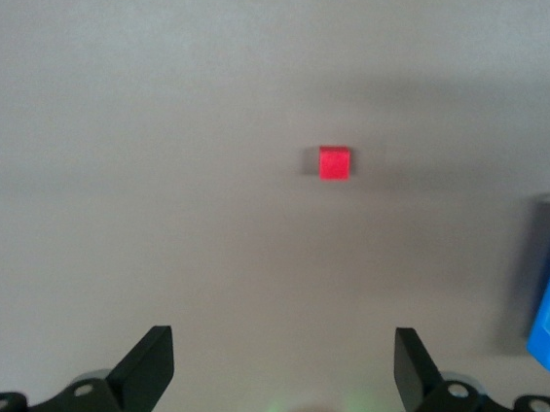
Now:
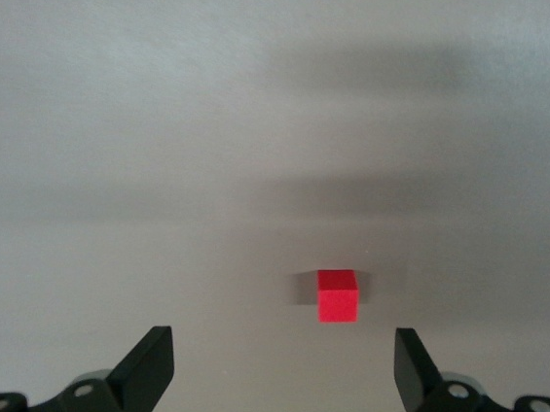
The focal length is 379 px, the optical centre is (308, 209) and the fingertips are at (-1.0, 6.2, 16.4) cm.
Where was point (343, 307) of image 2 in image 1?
[339, 165]
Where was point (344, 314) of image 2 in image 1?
[339, 172]
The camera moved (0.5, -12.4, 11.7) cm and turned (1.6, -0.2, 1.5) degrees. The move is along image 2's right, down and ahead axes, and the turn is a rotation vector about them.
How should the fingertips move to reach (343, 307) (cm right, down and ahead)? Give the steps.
In image 1: (339, 165)
Lens distortion: small
Corrected for the turn = (339, 165) rotated by (-1.6, 0.2, -1.5) degrees = (339, 175)
Disparity in y = 175 − 307 = -132 px
Pixels from centre = 175 − 209 = -34 px
Depth = (focal length × move down − pixels from centre × move ahead) / disparity = (379 × (-12.4) − (-34) × 11.7) / (-132) = (-4699.6 − (-397.8)) / (-132) = -4301.8 / (-132) = 32.6 cm
Right of the camera = (x − centre x) × depth / focal length = (343 − 308) × 32.6 / 379 = 3.0 cm
Down from the camera = (y − centre y) × depth / focal length = (307 − 209) × 32.6 / 379 = 8.4 cm
From the fingertips = (right, down, depth) − fingertips = (3.0, 8.4, 32.6) − (-1.0, 6.2, 16.4) = (4.0, 2.2, 16.2) cm
Between the fingers? no
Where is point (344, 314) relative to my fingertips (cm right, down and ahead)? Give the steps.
In image 1: (339, 172)
Lens distortion: small
Corrected for the turn = (339, 172) rotated by (-1.6, 0.2, -1.5) degrees = (339, 182)
Disparity in y = 182 − 314 = -132 px
Pixels from centre = 182 − 209 = -27 px
Depth = (focal length × move down − pixels from centre × move ahead) / disparity = (379 × (-12.4) − (-27) × 11.7) / (-132) = (-4699.6 − (-315.9)) / (-132) = -4383.7 / (-132) = 33.2 cm
Right of the camera = (x − centre x) × depth / focal length = (344 − 308) × 33.2 / 379 = 3.2 cm
Down from the camera = (y − centre y) × depth / focal length = (314 − 209) × 33.2 / 379 = 9.2 cm
From the fingertips = (right, down, depth) − fingertips = (3.2, 9.2, 33.2) − (-1.0, 6.2, 16.4) = (4.2, 3.0, 16.8) cm
Between the fingers? no
